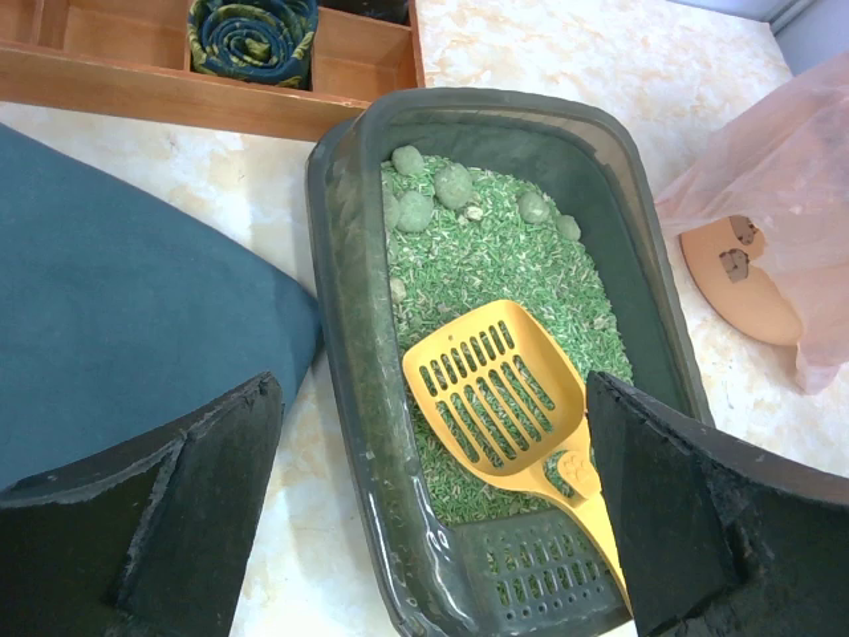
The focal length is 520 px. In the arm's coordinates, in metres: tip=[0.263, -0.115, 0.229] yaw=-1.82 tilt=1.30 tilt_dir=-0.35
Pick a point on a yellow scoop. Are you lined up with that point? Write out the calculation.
Yellow scoop: pixel (499, 392)
Going straight down, the gripper lands at: (326, 472)
Gap right in the image ~ 0.107 m
Gap up in the image ~ 0.054 m
Image right, in the arm's axes = (cos(yaw), sin(yaw)) = (cos(-1.82), sin(-1.82)) = (-0.247, -0.969)
Image up, in the arm's axes = (-sin(yaw), cos(yaw)) = (0.969, -0.247)
Move = gap right * image right + gap up * image up = 0.107 * (-0.247, -0.969) + 0.054 * (0.969, -0.247) = (0.026, -0.117) m
New position = tip + move = (0.263, -0.115) + (0.026, -0.117) = (0.289, -0.232) m
Length of the move = sqrt(0.026**2 + (-0.117)**2) = 0.120 m
Lined up (within 0.02 m)? 0.120 >= 0.02, so no
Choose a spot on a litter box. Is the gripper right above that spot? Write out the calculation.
Litter box: pixel (520, 573)
Going straight down, the gripper lands at: (326, 472)
Gap right in the image ~ 0.099 m
Gap up in the image ~ -0.056 m
Image right, in the arm's axes = (cos(yaw), sin(yaw)) = (cos(-1.82), sin(-1.82)) = (-0.247, -0.969)
Image up, in the arm's axes = (-sin(yaw), cos(yaw)) = (0.969, -0.247)
Move = gap right * image right + gap up * image up = 0.099 * (-0.247, -0.969) + (-0.056) * (0.969, -0.247) = (-0.079, -0.082) m
New position = tip + move = (0.263, -0.115) + (-0.079, -0.082) = (0.184, -0.197) m
Length of the move = sqrt((-0.079)**2 + (-0.082)**2) = 0.114 m
Lined up (within 0.02 m)? 0.114 >= 0.02, so no
